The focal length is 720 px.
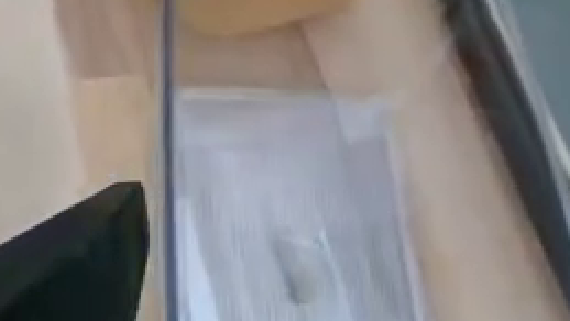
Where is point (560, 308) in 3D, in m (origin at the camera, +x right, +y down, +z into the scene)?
(0.145, 0.078, 0.380)

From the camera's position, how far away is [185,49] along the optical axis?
374mm

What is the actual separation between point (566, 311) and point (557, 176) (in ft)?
0.24

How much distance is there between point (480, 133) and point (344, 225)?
107 mm

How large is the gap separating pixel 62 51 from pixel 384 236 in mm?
184

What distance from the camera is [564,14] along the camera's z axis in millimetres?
1703

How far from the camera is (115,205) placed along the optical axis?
97 millimetres

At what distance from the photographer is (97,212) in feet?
0.31

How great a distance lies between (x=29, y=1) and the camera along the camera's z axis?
1.174 feet

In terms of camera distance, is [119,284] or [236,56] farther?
[236,56]

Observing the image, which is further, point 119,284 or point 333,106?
point 333,106

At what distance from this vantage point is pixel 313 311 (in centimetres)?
34.0

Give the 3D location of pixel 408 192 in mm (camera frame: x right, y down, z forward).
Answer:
(65, 16, 380)

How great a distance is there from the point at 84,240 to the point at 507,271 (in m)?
0.33

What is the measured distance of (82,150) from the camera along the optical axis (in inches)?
13.25

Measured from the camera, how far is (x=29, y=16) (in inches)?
13.96

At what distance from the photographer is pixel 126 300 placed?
3.92 inches

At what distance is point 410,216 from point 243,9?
0.447ft

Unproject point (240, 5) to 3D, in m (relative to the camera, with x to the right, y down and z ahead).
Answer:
(-0.021, -0.075, 0.344)

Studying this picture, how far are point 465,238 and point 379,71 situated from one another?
103mm
